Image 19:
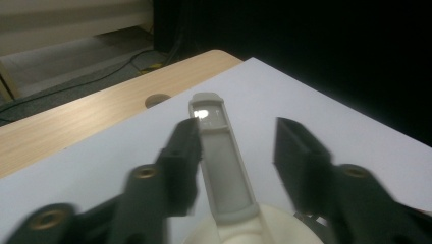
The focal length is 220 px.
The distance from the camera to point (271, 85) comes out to 0.431 meters.
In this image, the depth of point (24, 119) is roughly 0.299 meters.
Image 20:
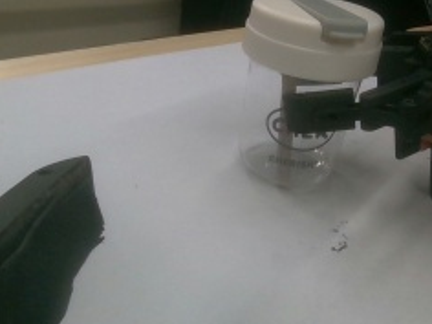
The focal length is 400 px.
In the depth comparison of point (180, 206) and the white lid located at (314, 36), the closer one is the white lid located at (314, 36).
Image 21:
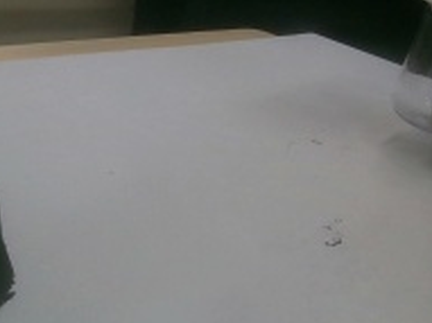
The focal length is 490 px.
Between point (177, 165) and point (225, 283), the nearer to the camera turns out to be point (225, 283).
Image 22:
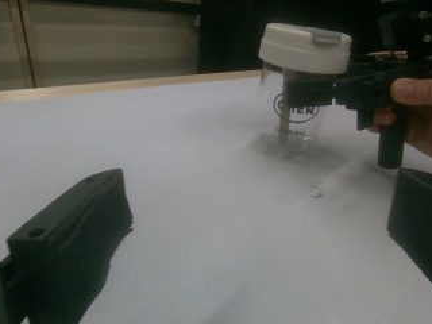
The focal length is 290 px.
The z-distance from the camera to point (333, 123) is 0.422 meters.
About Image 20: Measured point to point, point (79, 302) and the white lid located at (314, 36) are 0.173 meters apart.
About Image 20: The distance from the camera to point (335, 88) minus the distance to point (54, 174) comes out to 0.137 meters.
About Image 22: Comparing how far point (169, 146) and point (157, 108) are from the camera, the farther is point (157, 108).
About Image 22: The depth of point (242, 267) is 0.182 meters.
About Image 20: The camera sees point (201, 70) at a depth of 0.433 meters.
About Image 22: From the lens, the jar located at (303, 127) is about 0.280 meters away.
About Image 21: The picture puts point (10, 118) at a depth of 0.322 meters.
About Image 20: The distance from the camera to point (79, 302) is 0.186 meters.
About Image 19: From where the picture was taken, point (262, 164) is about 0.286 meters away.
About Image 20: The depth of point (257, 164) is 0.270 meters.
